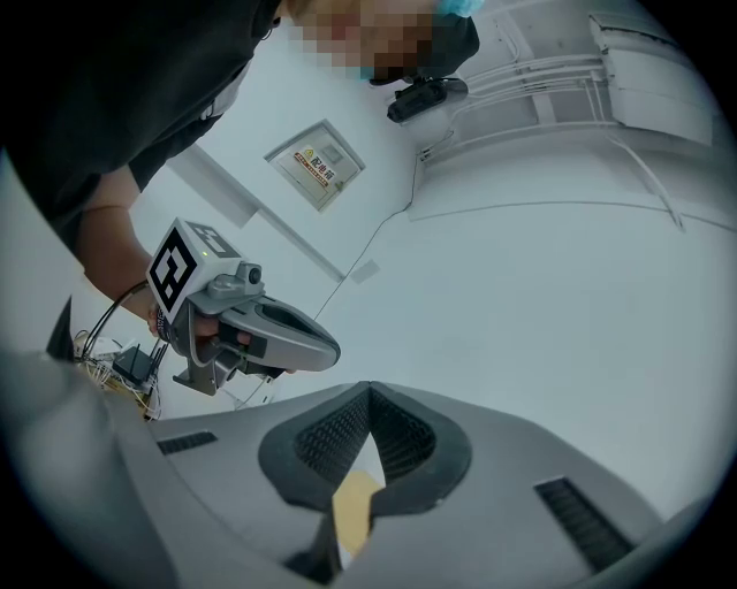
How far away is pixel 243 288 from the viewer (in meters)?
0.15

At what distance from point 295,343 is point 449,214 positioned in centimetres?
124.4

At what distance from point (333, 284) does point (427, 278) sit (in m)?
0.64

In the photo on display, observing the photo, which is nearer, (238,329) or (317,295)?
(238,329)

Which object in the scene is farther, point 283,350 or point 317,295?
point 317,295

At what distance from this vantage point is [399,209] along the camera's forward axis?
143.0 centimetres

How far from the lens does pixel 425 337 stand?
2.296ft

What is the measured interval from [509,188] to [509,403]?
1.20m

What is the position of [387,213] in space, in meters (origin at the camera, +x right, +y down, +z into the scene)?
(0.129, -0.678, 1.352)

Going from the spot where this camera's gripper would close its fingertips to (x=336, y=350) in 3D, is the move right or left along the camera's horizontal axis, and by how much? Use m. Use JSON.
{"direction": "left", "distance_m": 0.026}

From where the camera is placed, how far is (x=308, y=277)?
1069mm

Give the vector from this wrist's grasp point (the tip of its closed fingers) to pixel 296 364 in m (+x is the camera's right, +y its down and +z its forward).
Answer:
(-0.058, 0.006, 0.031)

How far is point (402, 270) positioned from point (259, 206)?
91.2 cm

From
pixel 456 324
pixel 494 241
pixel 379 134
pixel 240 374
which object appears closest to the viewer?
pixel 456 324

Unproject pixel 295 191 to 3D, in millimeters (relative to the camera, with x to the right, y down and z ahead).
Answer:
(-450, -613, 887)

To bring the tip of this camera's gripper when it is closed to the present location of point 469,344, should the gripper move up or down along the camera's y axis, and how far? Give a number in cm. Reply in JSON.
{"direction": "down", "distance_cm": 12.6}

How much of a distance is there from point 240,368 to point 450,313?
71.5 centimetres

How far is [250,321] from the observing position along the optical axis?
0.12 m

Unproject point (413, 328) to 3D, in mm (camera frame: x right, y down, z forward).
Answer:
(190, 149, 762)

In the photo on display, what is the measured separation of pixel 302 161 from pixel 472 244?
1.13 meters

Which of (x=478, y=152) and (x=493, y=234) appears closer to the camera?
(x=493, y=234)

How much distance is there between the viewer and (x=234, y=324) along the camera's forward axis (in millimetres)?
115

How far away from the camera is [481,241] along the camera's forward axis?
30.79 inches

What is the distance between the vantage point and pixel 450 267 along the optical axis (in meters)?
0.82

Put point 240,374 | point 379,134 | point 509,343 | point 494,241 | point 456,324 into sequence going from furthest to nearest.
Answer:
point 379,134 → point 240,374 → point 494,241 → point 456,324 → point 509,343

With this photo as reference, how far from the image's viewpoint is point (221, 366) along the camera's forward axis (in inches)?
5.13

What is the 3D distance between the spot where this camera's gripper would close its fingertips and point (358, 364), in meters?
0.77
